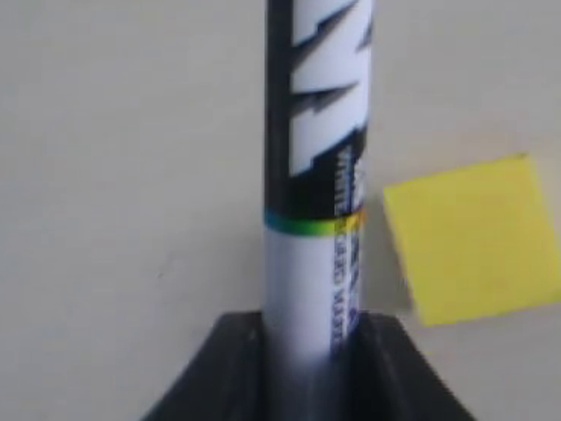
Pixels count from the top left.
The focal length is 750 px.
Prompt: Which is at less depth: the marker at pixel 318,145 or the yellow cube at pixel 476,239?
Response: marker

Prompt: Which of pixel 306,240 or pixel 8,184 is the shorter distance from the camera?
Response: pixel 306,240

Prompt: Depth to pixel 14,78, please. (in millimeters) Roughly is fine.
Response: 432

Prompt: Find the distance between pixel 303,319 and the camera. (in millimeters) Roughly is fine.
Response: 99

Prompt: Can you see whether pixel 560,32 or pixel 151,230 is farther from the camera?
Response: pixel 151,230

